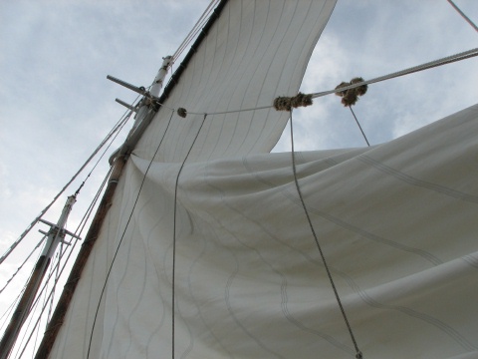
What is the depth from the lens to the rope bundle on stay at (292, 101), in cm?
246.9
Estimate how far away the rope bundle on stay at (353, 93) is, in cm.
212.9
